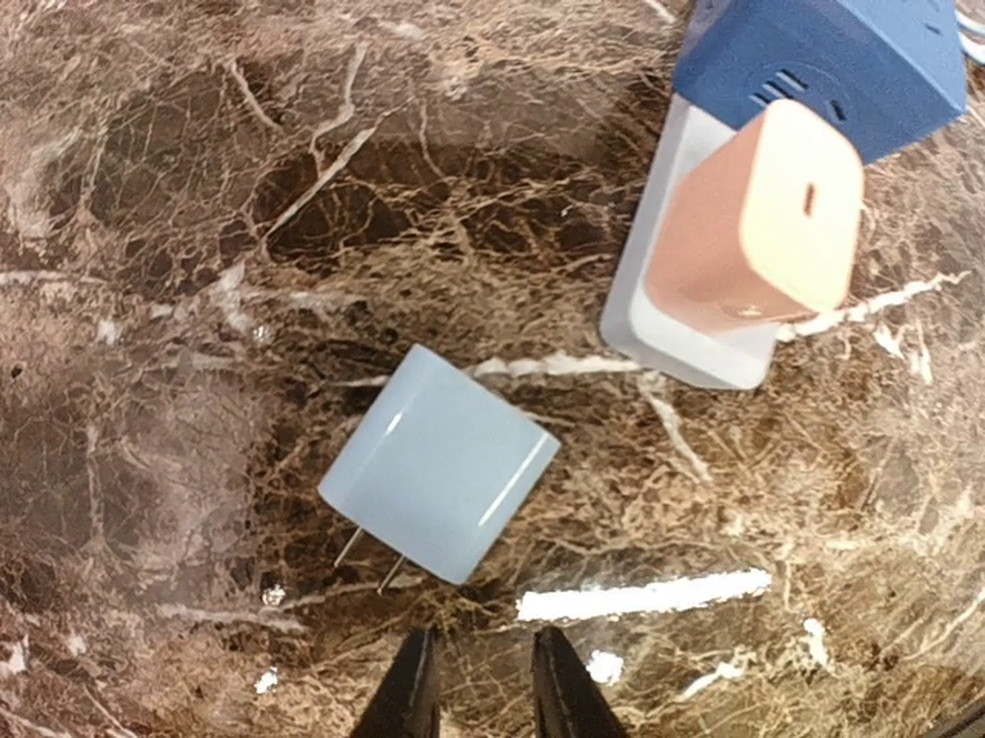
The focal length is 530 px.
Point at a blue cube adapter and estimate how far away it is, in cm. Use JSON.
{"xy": [442, 460], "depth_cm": 11.5}
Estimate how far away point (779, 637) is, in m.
0.152
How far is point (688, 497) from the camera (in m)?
0.150
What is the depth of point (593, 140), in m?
0.153
